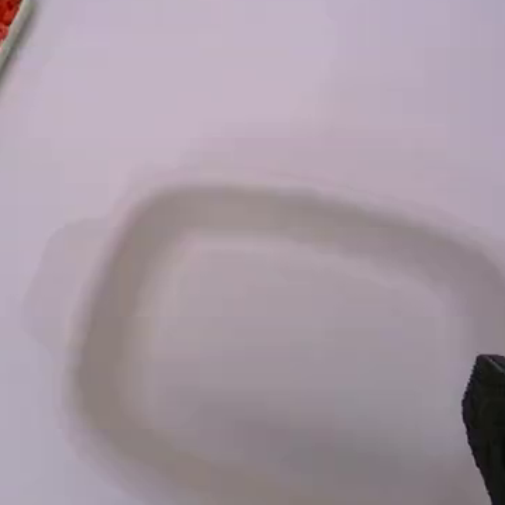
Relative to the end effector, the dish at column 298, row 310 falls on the right.
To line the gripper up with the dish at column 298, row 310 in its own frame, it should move 4.6 centimetres right and 9.8 centimetres down.
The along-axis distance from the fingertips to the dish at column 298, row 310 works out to 14.6 centimetres.
